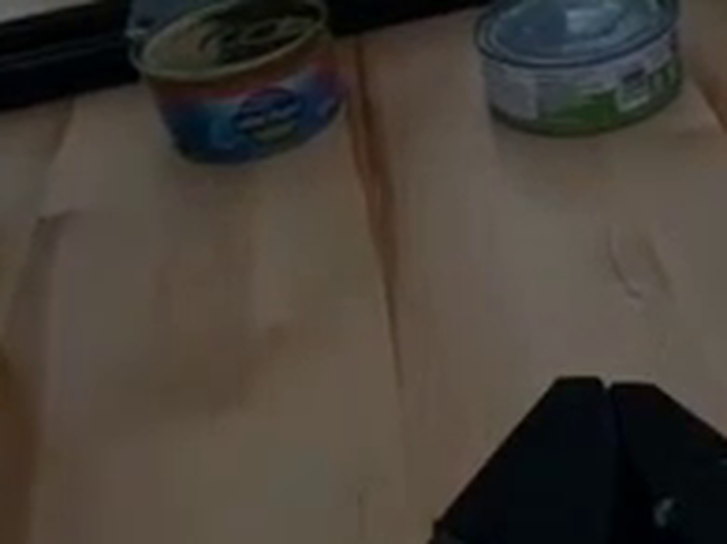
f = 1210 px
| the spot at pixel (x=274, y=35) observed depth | 0.529 metres |
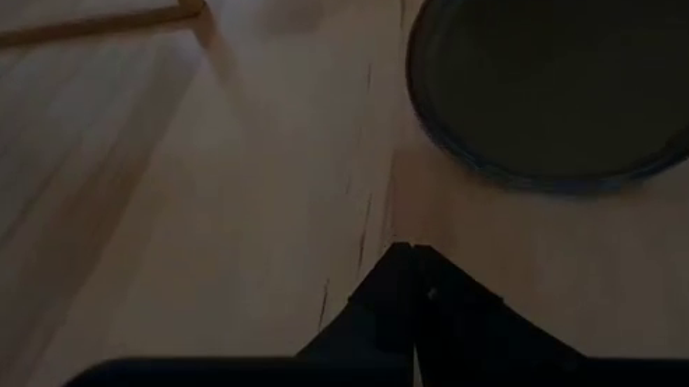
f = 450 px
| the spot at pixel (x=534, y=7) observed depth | 0.108 metres |
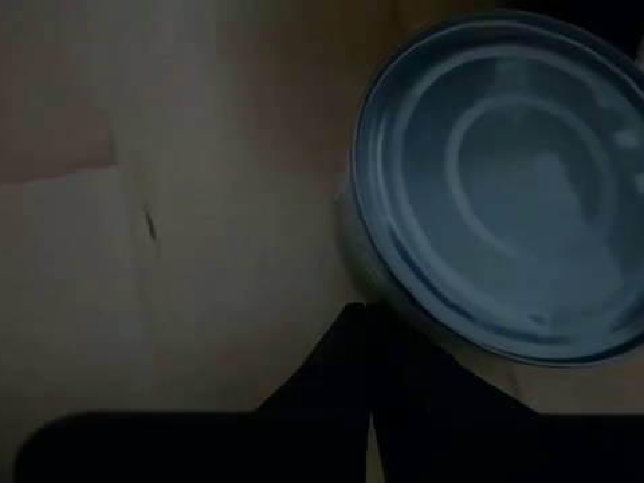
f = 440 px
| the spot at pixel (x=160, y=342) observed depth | 0.109 metres |
